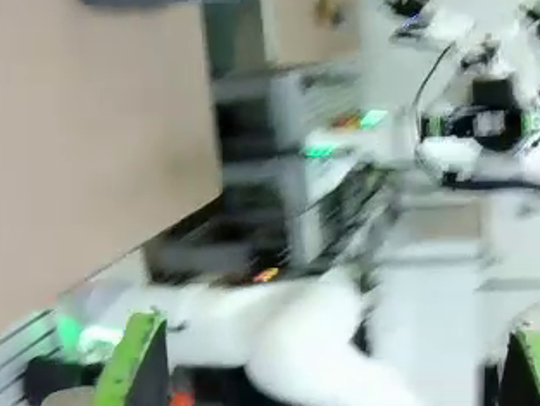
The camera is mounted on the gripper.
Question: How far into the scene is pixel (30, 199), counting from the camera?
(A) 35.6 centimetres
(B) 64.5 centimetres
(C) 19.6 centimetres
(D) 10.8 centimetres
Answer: (B) 64.5 centimetres

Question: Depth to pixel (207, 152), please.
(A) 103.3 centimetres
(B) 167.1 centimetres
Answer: (A) 103.3 centimetres

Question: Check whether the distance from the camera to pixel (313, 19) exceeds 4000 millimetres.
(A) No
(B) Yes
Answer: (A) No

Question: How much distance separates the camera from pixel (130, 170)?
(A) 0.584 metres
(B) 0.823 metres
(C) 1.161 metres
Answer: (B) 0.823 metres

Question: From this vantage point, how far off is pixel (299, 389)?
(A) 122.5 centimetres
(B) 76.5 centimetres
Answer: (B) 76.5 centimetres

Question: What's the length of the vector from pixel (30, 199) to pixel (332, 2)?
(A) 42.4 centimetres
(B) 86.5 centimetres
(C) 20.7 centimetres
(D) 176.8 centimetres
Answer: (D) 176.8 centimetres

